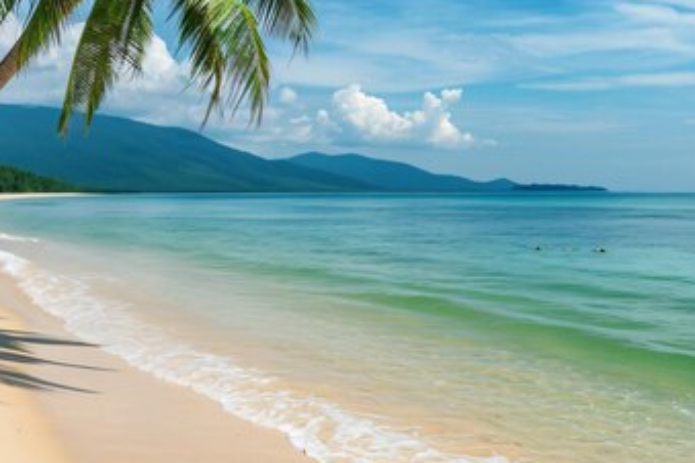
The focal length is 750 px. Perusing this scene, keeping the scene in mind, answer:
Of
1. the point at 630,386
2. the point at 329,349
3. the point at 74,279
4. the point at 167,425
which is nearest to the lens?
the point at 167,425

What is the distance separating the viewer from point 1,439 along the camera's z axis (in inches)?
230

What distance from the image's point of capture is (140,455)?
5762 mm

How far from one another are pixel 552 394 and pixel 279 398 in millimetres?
2980

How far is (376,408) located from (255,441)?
1.61 m

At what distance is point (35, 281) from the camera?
17.2m

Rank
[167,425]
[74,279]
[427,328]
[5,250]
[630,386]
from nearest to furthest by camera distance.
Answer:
1. [167,425]
2. [630,386]
3. [427,328]
4. [74,279]
5. [5,250]

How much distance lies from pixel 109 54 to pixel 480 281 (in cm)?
1242

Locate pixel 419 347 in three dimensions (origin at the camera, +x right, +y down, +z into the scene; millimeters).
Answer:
(1031, 1649, 10776)

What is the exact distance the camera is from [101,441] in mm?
6053

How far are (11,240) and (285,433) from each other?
28018mm

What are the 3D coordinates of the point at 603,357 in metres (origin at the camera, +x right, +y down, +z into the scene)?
(3.56, 1.74, 10.40)

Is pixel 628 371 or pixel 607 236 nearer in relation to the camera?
pixel 628 371

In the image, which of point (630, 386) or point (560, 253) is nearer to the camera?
point (630, 386)

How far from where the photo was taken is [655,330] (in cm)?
1256

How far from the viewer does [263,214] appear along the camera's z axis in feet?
255

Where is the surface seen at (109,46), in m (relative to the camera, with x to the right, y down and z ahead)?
(-3.11, -2.43, 9.70)

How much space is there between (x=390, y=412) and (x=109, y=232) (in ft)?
112

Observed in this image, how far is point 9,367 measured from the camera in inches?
329

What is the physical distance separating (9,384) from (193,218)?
56.6 meters

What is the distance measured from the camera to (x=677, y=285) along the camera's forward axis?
19062 mm

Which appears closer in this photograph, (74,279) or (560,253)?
(74,279)

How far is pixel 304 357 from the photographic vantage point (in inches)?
388
